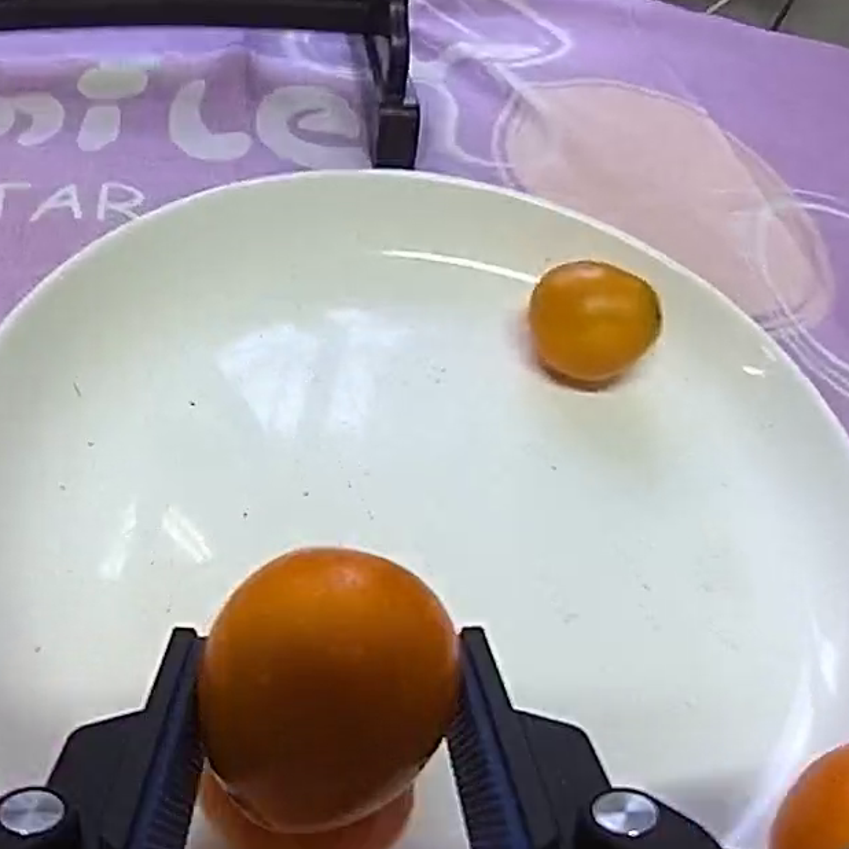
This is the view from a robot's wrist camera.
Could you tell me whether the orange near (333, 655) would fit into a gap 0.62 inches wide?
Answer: No.
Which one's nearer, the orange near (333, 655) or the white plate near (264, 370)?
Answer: The orange.
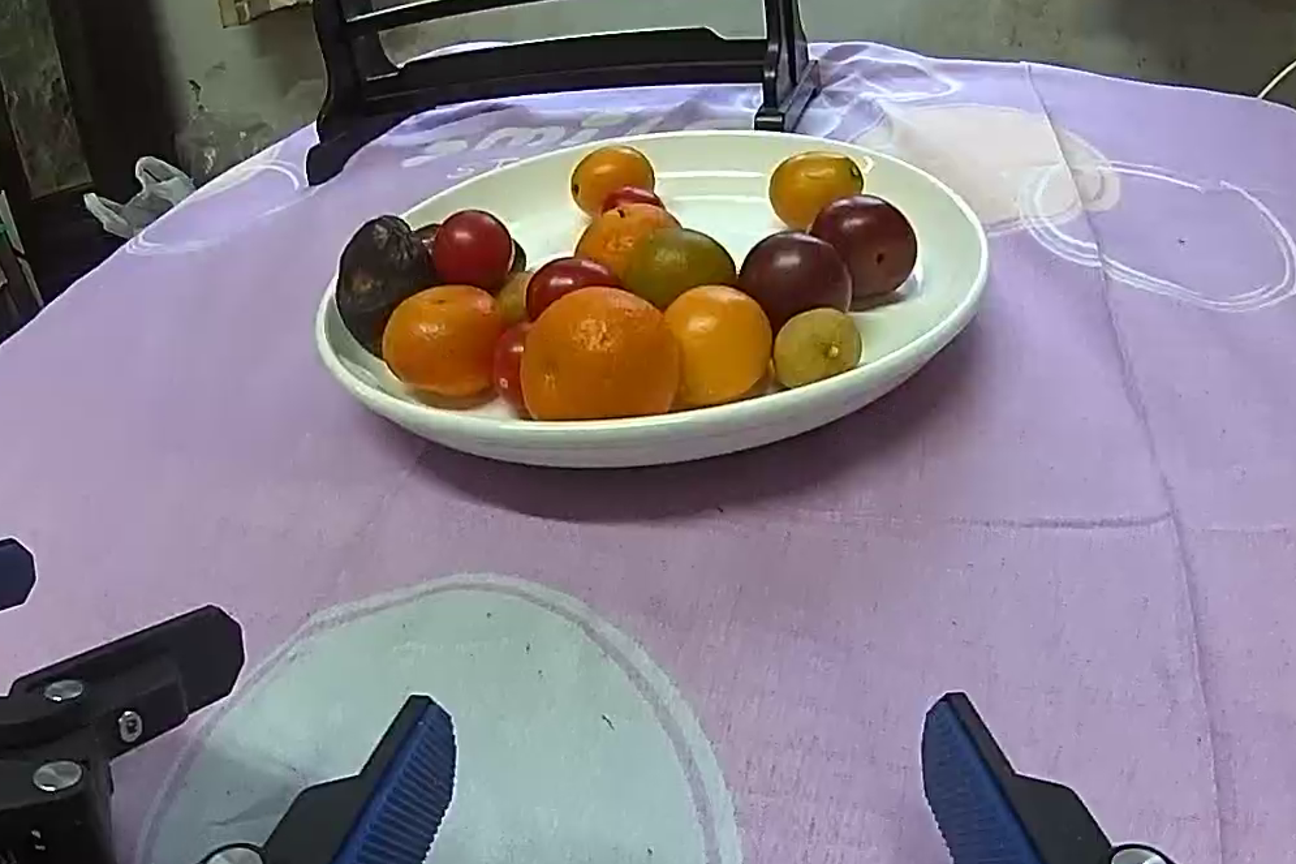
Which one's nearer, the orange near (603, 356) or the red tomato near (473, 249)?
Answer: The orange.
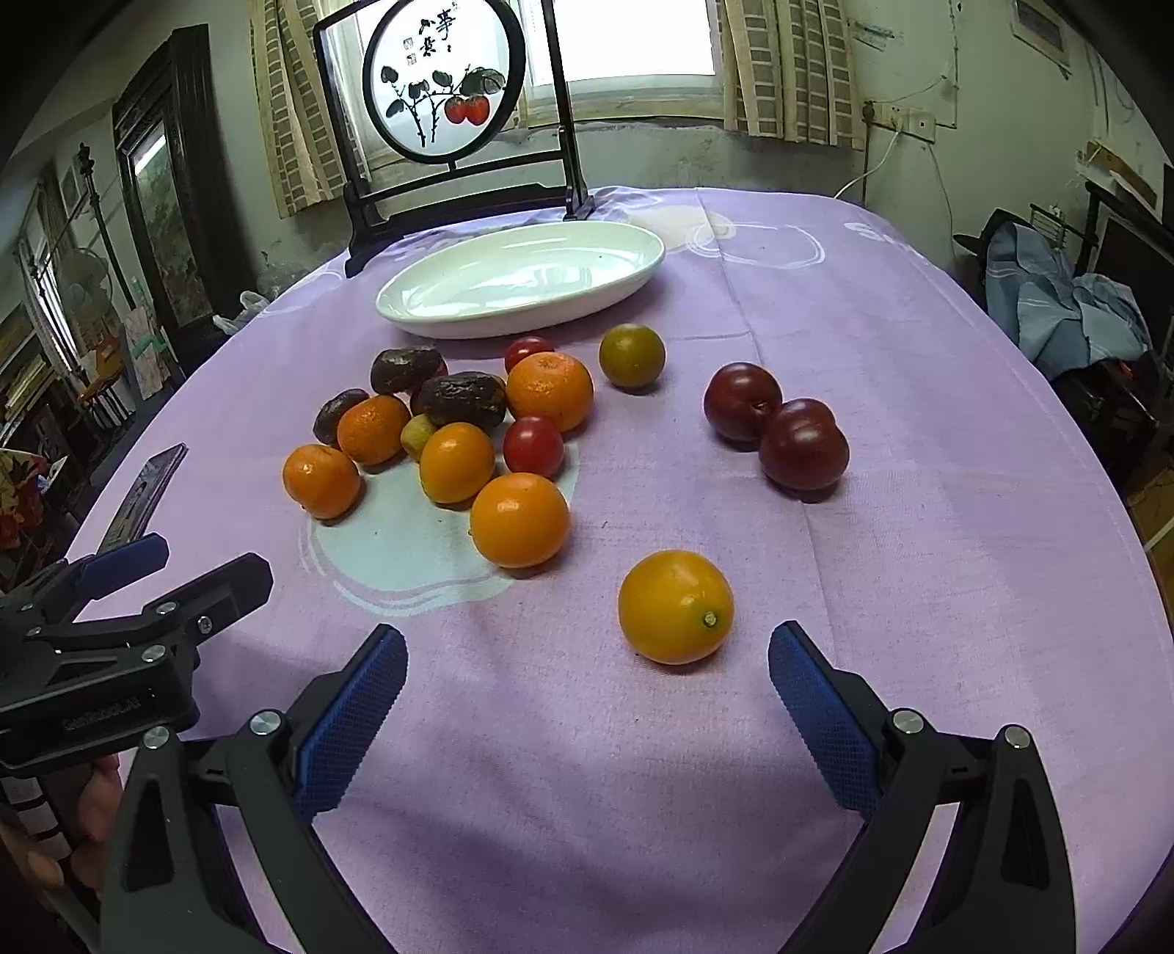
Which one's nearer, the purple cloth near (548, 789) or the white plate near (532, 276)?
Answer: The purple cloth.
